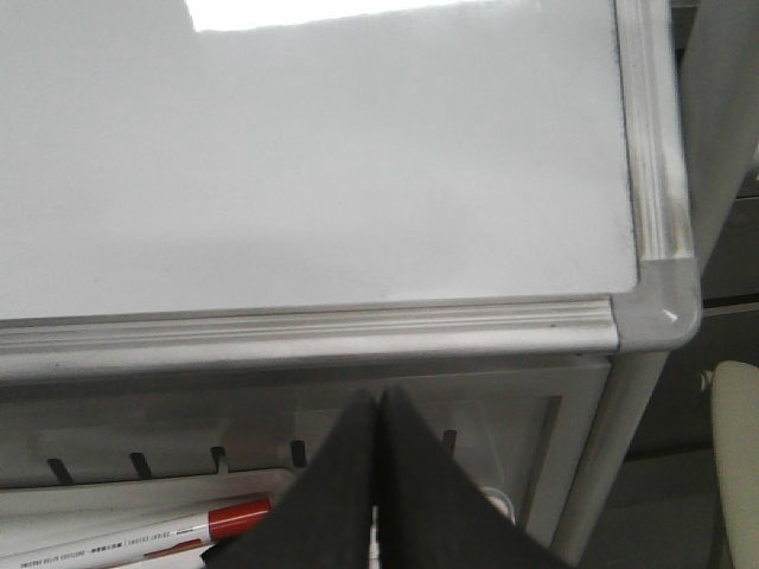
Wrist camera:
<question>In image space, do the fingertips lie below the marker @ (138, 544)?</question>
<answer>No.</answer>
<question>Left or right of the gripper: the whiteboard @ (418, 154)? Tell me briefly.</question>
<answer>My answer: right.</answer>
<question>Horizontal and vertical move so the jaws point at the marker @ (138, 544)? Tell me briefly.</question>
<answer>About 11.9 cm left and 15.5 cm down.</answer>
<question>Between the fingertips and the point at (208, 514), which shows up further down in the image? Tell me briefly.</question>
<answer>In the image, the point at (208, 514) appears further down.</answer>
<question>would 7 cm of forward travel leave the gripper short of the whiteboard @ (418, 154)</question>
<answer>yes</answer>
